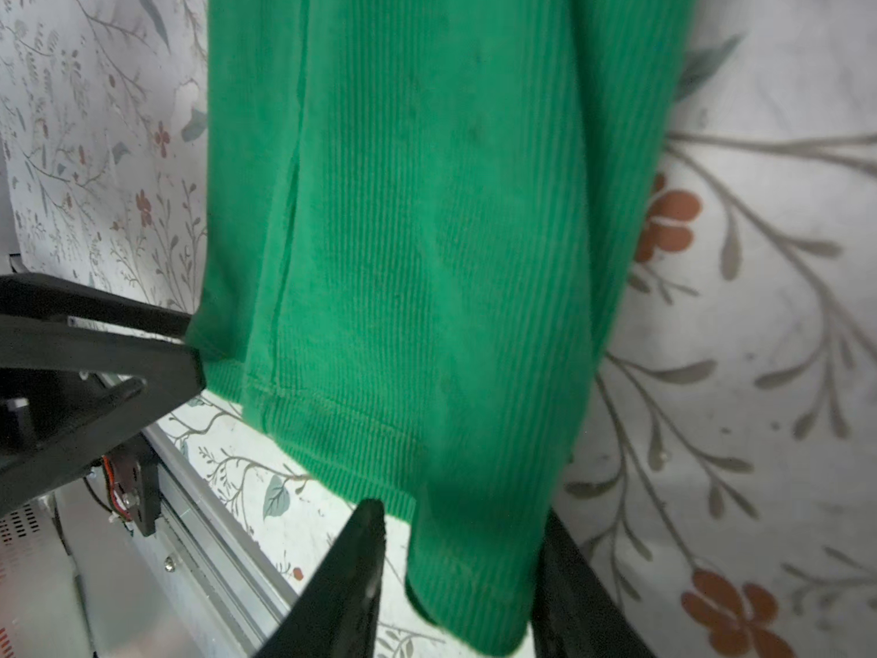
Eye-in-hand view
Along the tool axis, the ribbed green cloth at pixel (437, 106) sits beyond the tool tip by 33mm.
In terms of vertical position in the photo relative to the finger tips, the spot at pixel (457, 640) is further down.
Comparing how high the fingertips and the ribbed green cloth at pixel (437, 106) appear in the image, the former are lower.
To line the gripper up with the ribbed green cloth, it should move 3mm to the left and 85mm up.
